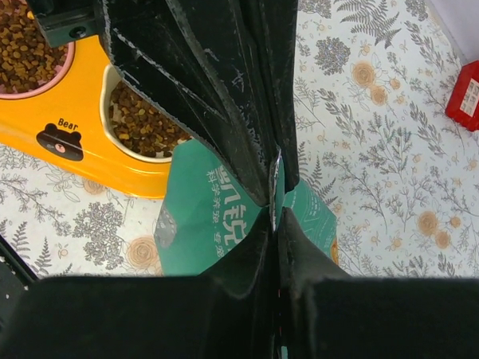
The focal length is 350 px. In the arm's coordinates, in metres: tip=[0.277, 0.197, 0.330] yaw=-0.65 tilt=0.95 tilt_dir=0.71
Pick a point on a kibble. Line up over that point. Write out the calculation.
Kibble: at (11, 68)
Where the gripper would land: (211, 196)
Gap right in the picture ≈ -0.226 m
Gap up in the picture ≈ 0.149 m
Picture right, in the arm's axes = (cos(yaw), sin(yaw)) = (cos(-0.65), sin(-0.65)) = (0.796, -0.605)
Picture up, in the arm's axes = (-sin(yaw), cos(yaw)) = (0.605, 0.796)
Move = gap right · picture right + gap up · picture up = -0.226 · (0.796, -0.605) + 0.149 · (0.605, 0.796) = (-0.090, 0.255) m
New position = tip + move = (0.277, 0.197) + (-0.090, 0.255) = (0.187, 0.452) m
Distance to move = √((-0.090)² + 0.255²) = 0.270 m
Lined up already (within 0.02 m)? 0.270 ≥ 0.02, so no
